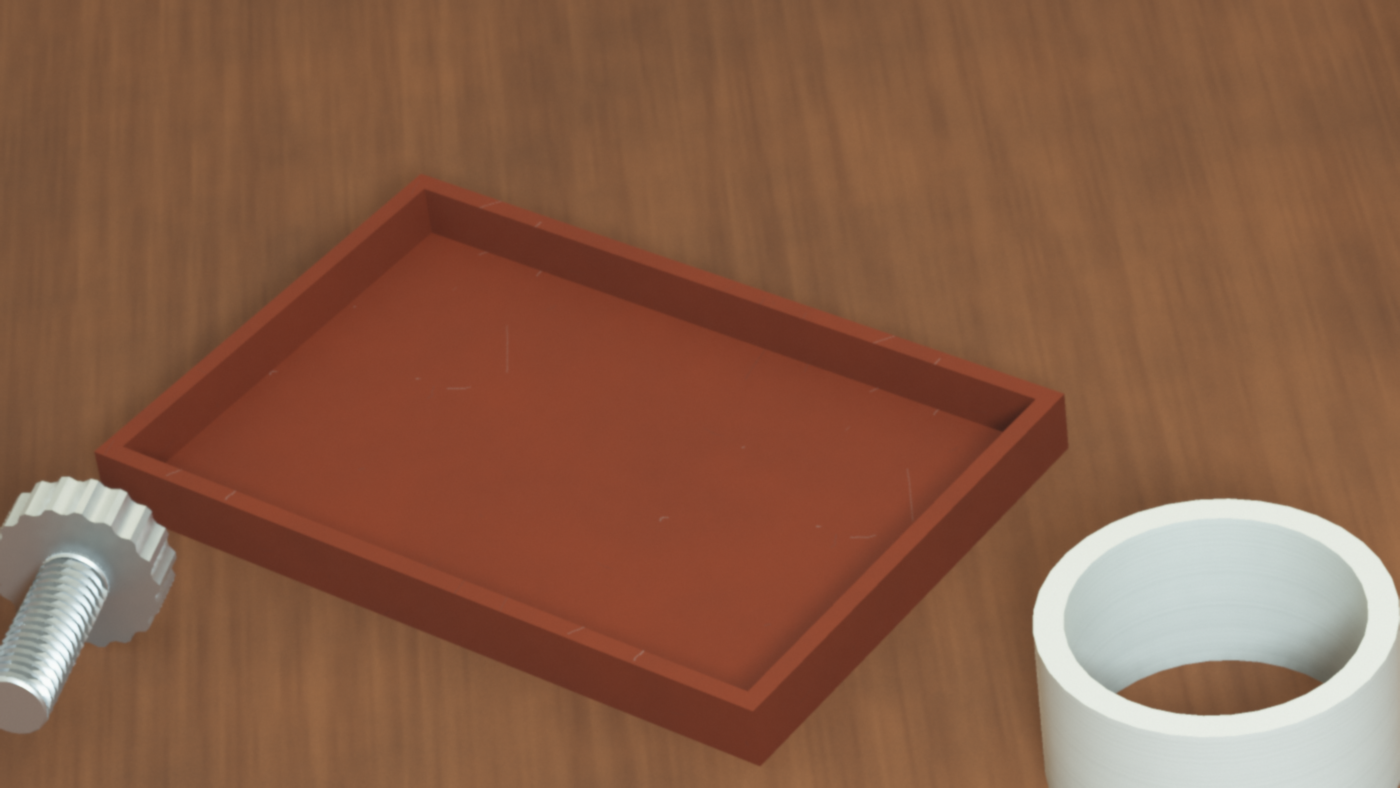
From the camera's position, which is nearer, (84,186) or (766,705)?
(766,705)

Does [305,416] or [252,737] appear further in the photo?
[305,416]

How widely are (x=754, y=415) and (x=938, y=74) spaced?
175 millimetres

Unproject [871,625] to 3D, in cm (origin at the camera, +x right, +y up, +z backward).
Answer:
(4.5, -6.1, -135.0)

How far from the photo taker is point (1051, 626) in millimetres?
1281

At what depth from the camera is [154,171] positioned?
61.67 inches

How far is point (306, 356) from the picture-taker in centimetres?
147.8

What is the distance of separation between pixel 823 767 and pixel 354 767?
124 millimetres

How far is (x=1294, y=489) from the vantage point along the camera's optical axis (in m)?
1.39

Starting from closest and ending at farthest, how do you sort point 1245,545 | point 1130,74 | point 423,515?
point 1245,545
point 423,515
point 1130,74

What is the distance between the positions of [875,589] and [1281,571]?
0.356 ft

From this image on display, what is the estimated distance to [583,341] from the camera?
4.824 feet

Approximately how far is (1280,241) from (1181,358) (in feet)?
0.20

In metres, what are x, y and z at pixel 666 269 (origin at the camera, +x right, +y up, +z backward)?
(-0.010, 0.036, -1.466)

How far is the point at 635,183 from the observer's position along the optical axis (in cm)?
153.5

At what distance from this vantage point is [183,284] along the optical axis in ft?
4.98

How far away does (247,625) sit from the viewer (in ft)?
4.56

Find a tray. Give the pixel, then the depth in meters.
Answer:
(590, 462), 1.426 meters
